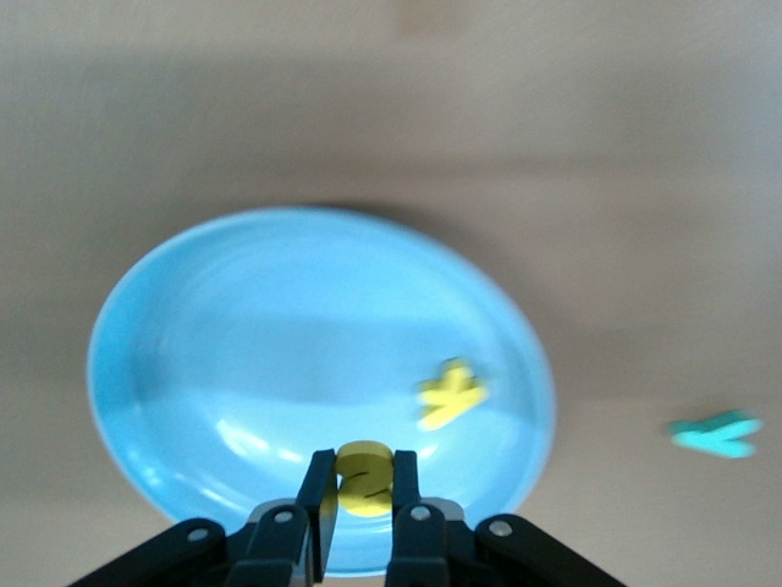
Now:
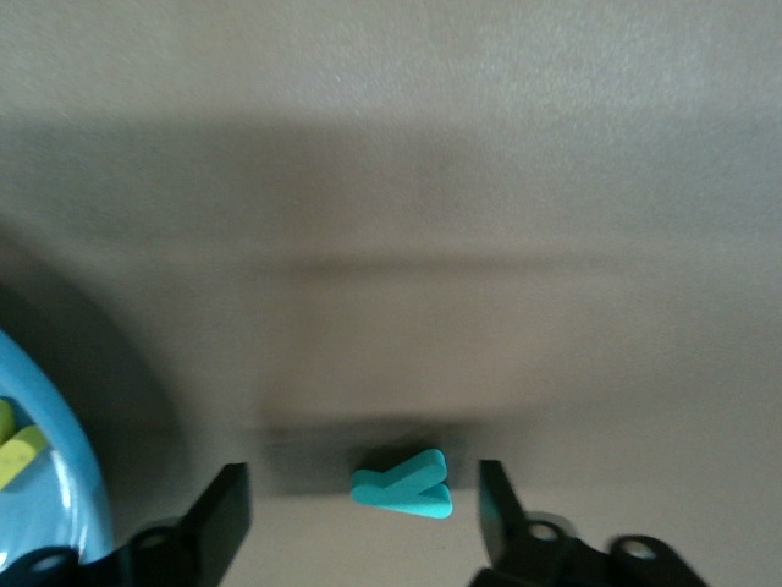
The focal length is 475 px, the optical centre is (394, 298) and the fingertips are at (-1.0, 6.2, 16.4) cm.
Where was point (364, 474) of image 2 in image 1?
[685, 423]
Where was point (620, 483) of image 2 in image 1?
out of view
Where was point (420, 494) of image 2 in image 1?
[728, 440]
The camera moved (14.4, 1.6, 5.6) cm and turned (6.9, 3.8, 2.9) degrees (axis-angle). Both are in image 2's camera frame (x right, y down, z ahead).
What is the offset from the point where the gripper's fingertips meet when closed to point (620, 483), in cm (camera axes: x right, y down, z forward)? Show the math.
Match in image 1: out of view, so can't triangulate
Depth by eye ~ 16.8 cm
Right of the camera = (x - centre x) * depth / focal length = (620 - 394) * 16.8 / 475 = 8.0 cm
Down from the camera = (y - centre y) * depth / focal length = (483 - 298) * 16.8 / 475 = 6.5 cm
Offset = (right, down, depth) - fingertips = (8.0, 6.5, 16.8) - (-1.0, 6.2, 16.4) = (9.0, 0.3, 0.4) cm
Between the fingers? no
